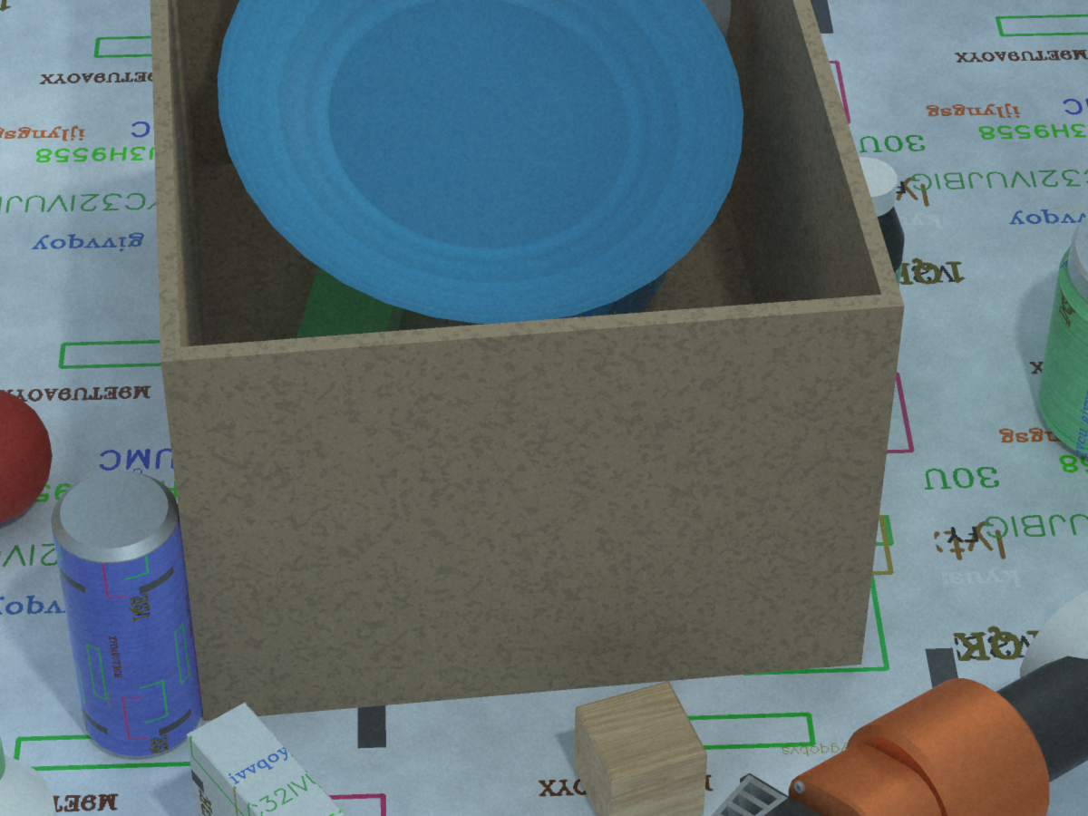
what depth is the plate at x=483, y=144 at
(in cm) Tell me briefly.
132 cm from the camera.
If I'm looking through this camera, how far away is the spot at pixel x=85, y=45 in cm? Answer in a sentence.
It's about 166 cm away.
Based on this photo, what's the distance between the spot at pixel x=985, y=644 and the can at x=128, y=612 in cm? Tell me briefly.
40 cm or so.
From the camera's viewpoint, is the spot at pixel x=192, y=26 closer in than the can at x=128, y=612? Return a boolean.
False
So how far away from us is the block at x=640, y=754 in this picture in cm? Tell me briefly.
123 cm.
